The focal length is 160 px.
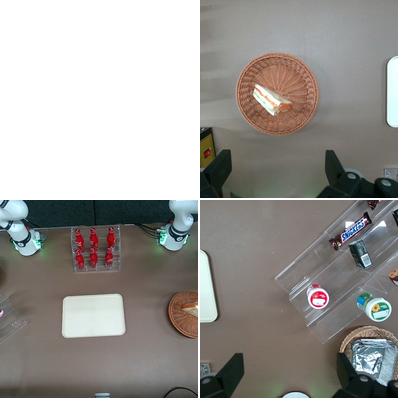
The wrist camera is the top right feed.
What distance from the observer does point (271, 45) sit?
1.921ft

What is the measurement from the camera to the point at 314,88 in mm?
561

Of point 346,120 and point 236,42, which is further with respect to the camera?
point 346,120

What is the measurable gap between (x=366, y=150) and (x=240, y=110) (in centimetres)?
51.8

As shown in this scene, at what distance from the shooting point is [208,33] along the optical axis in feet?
1.89

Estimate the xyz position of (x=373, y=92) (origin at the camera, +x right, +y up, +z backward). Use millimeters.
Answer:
(278, 22, -615)

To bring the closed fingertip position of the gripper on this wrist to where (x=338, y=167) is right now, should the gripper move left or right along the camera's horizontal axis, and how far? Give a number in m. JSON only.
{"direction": "right", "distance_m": 0.048}

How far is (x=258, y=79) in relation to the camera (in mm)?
592

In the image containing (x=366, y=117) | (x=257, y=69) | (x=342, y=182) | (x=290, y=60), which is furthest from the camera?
(x=366, y=117)

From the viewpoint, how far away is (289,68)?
584mm

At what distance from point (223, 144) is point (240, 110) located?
0.20 m

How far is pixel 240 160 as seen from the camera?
2.157 ft

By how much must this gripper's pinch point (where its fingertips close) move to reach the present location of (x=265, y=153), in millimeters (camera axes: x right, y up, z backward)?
(-120, -172, -491)

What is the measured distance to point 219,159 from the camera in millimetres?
124

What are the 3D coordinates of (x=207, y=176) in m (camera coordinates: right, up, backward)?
(-0.064, -0.054, -0.108)

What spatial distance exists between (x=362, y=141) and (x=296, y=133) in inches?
10.40

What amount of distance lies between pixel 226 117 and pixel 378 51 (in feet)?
2.06

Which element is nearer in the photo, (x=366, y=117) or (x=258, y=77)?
(x=258, y=77)

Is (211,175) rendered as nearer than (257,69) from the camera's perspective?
Yes

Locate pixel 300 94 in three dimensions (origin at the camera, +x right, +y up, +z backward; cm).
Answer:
(0.3, 1.7, -59.8)

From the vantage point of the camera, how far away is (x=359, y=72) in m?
0.60

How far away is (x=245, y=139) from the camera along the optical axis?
0.64 m

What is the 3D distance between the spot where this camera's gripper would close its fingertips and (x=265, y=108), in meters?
0.37

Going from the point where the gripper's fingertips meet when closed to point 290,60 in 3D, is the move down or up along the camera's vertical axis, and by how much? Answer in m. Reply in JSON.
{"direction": "up", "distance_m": 0.186}

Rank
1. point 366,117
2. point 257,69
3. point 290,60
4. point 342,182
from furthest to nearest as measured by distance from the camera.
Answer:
point 366,117, point 257,69, point 290,60, point 342,182

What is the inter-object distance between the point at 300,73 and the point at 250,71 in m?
0.18

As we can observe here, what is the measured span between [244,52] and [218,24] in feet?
0.44
